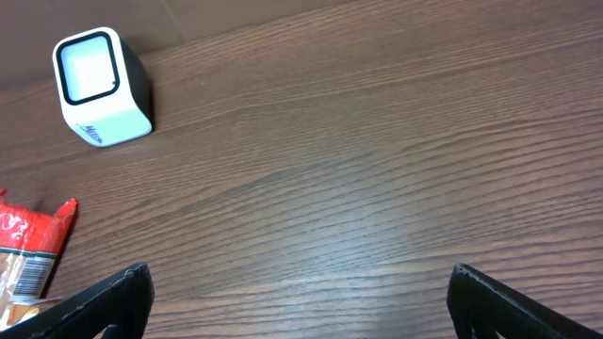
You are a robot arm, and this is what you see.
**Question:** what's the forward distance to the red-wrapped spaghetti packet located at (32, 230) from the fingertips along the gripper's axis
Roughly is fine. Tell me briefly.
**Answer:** Still 8 in.

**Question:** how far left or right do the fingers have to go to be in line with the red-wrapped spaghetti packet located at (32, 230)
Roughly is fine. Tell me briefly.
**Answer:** Looks like 12 in left.

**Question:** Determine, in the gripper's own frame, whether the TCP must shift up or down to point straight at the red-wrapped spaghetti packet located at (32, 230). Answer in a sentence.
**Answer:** The gripper should go down.

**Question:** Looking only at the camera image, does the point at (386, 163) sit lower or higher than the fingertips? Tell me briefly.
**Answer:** In the camera image, the point at (386, 163) appears higher than the fingertips.

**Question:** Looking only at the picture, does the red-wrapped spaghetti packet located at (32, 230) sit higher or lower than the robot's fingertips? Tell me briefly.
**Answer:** In the picture, the red-wrapped spaghetti packet located at (32, 230) appears higher than the robot's fingertips.

